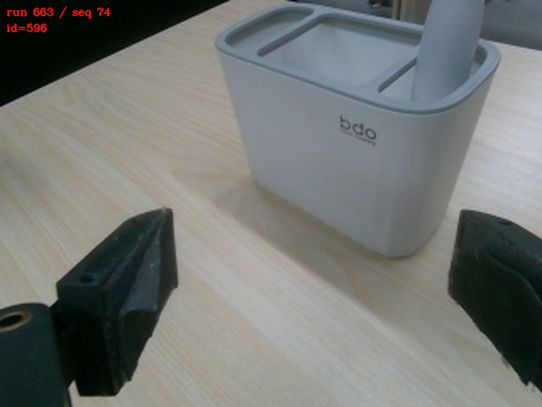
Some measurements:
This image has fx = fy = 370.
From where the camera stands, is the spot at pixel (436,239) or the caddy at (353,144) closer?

the caddy at (353,144)

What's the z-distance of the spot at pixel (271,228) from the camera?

0.263 m

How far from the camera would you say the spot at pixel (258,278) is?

0.236 m

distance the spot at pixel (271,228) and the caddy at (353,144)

0.102 m

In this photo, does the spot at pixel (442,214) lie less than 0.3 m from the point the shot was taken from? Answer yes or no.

yes

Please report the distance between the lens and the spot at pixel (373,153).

0.175 m

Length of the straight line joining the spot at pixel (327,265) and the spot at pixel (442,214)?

0.079 m

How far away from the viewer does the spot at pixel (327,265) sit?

0.236 m

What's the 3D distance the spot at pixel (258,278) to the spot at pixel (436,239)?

0.119 m

